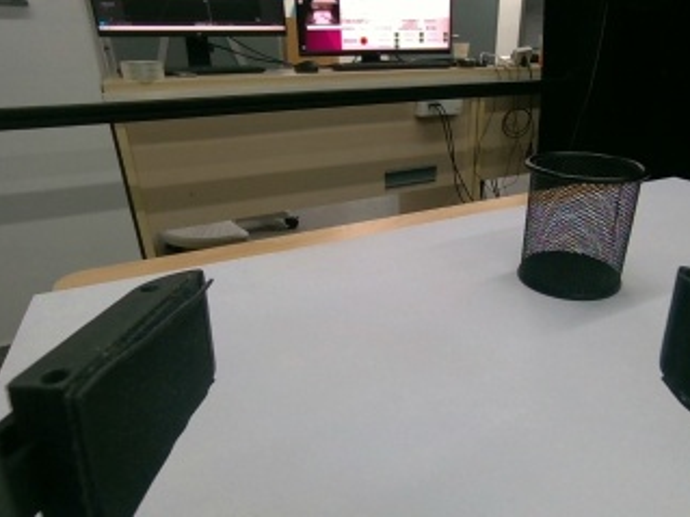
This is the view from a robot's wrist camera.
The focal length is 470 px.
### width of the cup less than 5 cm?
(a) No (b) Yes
a

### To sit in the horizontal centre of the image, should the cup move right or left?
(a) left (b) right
a

